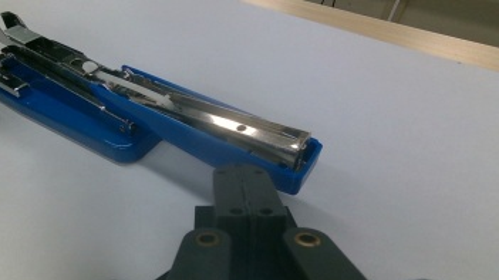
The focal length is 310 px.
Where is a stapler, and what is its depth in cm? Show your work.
Location: (151, 118)
Opposite edges: (121, 164), (156, 77)
Size in the image = √((156 - 121)² + (164 - 77)²) = 94 px
Real size ≈ 4.8 cm
Depth = focal length × real size / size in the image = 310 × 4.8 / 94 = 15.8 cm
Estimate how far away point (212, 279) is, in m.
0.05
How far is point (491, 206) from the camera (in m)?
0.15
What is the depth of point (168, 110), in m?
0.14
